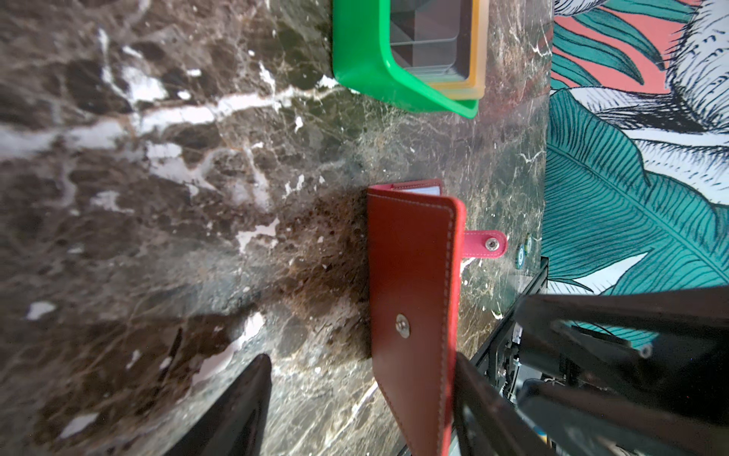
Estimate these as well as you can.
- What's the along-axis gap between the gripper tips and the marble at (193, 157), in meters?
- around 0.029 m
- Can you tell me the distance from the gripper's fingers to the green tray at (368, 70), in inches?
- around 4.4 in
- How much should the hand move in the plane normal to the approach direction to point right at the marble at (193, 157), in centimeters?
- left by 5.6 cm / up by 6.6 cm
